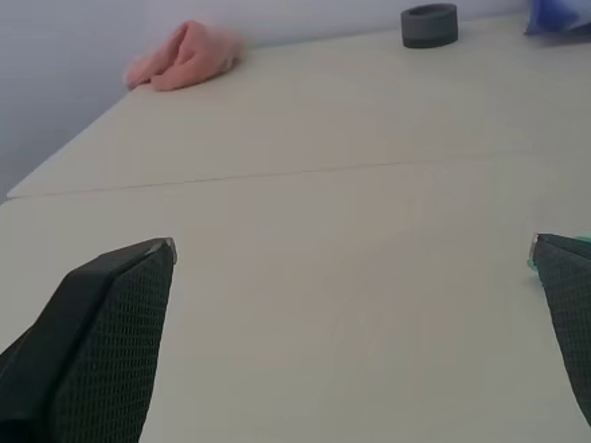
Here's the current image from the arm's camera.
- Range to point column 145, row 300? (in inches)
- 3.4 inches.
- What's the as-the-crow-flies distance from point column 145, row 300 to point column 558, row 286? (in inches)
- 2.8 inches.
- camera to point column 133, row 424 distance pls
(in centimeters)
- 8.0 centimeters.
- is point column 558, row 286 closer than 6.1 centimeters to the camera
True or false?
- False.
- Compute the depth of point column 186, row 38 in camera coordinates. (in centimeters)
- 61.5 centimeters.
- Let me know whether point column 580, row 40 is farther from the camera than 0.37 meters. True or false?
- True.
